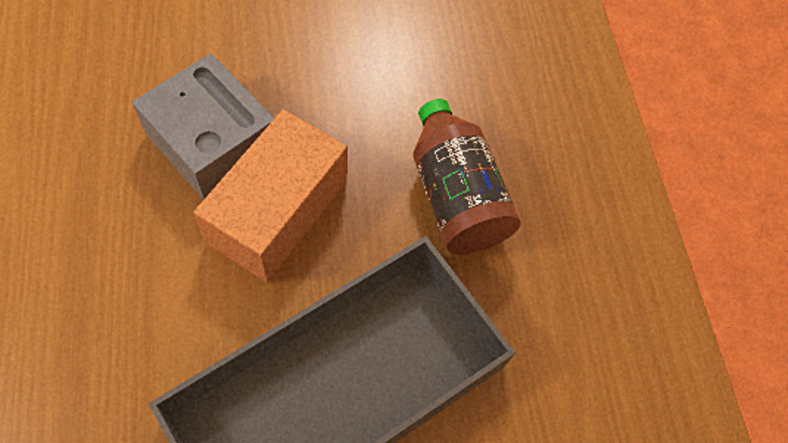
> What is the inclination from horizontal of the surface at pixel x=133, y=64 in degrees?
0°
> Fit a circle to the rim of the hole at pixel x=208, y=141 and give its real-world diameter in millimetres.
23 millimetres
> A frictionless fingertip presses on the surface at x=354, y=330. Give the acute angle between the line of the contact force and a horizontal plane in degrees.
90°
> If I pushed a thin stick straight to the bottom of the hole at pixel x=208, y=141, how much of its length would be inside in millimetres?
5 millimetres
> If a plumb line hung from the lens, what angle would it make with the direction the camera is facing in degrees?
27°
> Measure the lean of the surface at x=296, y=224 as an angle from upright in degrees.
1°
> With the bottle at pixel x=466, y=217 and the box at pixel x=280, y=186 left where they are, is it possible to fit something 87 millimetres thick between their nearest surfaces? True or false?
false
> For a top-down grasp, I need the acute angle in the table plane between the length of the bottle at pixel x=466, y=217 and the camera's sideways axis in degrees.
73°
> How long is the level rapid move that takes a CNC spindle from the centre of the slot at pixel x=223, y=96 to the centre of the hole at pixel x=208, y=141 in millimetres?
50 millimetres
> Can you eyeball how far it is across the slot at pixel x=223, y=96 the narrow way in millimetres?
16 millimetres
